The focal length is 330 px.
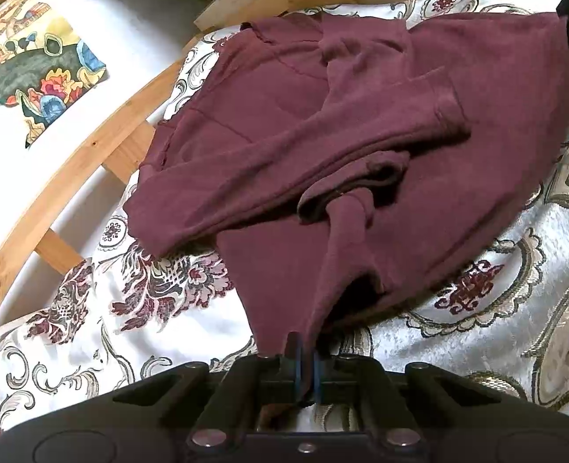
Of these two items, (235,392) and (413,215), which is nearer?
(235,392)

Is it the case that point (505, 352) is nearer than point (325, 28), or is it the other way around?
point (505, 352)

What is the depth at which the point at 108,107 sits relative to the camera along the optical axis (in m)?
0.59

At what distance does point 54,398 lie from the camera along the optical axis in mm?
287

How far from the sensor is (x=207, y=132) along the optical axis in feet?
1.39

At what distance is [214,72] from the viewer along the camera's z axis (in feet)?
1.52

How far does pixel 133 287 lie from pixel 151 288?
2.8 centimetres

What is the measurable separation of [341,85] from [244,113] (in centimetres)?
14.2

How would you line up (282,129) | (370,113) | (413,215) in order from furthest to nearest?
1. (282,129)
2. (370,113)
3. (413,215)

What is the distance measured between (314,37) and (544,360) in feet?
1.69

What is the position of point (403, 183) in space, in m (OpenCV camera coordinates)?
(0.081, -0.034, 0.217)

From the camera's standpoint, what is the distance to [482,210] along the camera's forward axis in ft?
0.53

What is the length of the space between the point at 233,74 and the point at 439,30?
0.30m

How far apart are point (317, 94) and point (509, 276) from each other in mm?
313

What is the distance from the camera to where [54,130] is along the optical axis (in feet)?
1.68

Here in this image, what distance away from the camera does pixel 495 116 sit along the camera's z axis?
19.9 centimetres

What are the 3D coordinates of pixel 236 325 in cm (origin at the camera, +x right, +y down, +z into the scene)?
(-3.7, 7.0, 24.4)

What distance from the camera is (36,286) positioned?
0.43 metres

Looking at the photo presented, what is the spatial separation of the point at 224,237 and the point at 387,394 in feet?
0.78

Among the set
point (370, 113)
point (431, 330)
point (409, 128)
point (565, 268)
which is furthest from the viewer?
point (370, 113)

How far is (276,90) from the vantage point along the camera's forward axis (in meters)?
0.41

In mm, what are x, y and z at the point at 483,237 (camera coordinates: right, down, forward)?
(107, 1, 157)

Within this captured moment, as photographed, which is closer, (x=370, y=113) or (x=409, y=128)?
(x=409, y=128)
